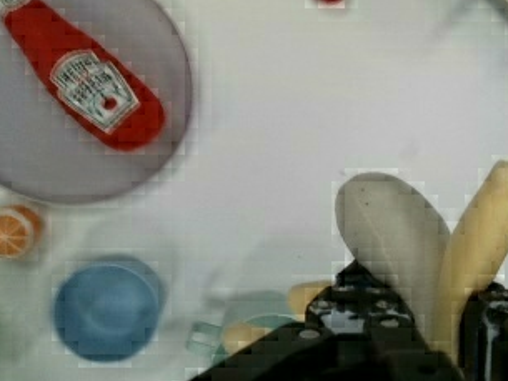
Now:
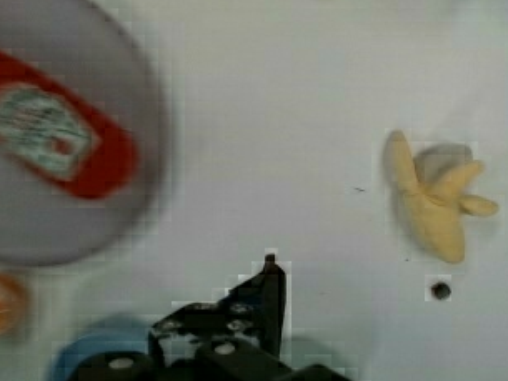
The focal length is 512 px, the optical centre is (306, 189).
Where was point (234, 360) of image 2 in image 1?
on the gripper
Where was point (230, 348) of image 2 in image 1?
on the gripper
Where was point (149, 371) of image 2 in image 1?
on the gripper
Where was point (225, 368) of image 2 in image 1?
on the gripper
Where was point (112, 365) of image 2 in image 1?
on the gripper
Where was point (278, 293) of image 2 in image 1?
on the gripper
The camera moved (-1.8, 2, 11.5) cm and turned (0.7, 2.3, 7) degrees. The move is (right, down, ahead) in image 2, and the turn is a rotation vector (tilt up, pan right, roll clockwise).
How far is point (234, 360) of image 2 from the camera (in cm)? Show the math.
In image 1: it moves with the camera, so can't triangulate
Depth: about 9.6 cm
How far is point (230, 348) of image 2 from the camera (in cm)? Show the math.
In image 1: it moves with the camera, so can't triangulate
Depth: about 10.0 cm
